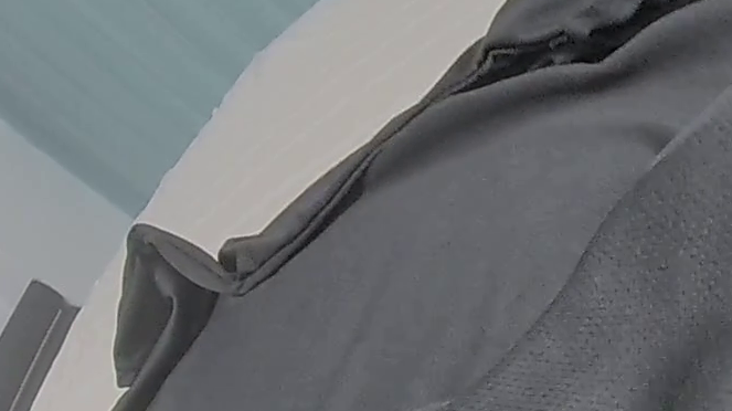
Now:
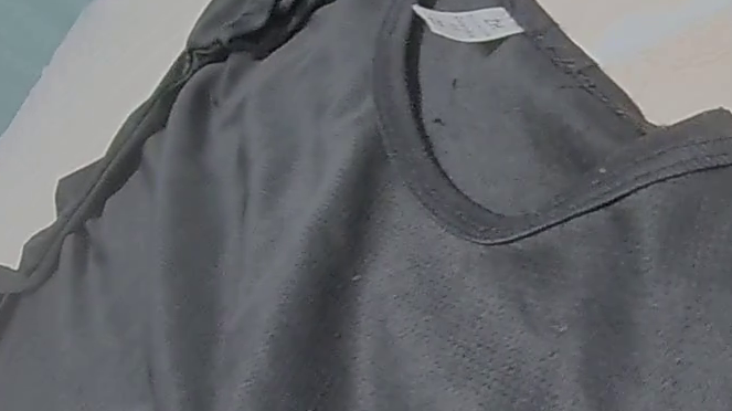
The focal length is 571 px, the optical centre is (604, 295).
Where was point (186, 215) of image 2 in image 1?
[553, 259]
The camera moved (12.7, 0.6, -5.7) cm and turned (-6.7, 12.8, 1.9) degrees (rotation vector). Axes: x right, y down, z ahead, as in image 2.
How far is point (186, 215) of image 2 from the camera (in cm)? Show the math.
Match in image 1: (553, 259)
Lens distortion: too large to triangulate
Depth ≈ 20.6 cm
